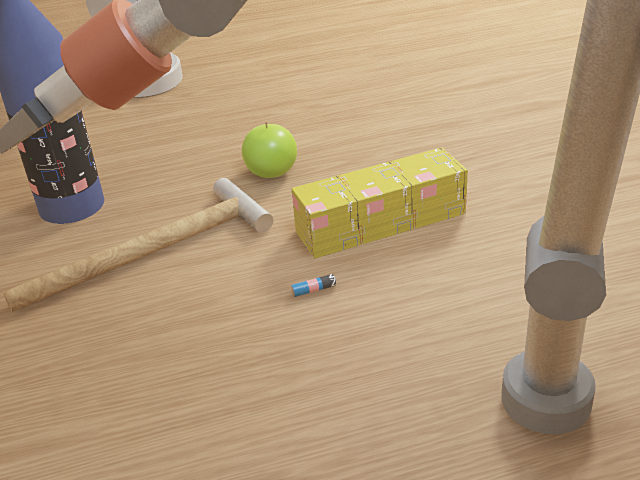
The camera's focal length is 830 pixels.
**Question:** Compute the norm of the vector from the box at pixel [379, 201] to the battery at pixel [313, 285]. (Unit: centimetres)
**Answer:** 13.4 centimetres.

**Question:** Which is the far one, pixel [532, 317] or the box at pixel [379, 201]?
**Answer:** The box at pixel [379, 201].

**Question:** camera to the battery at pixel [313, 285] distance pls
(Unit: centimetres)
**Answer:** 93.5 centimetres.

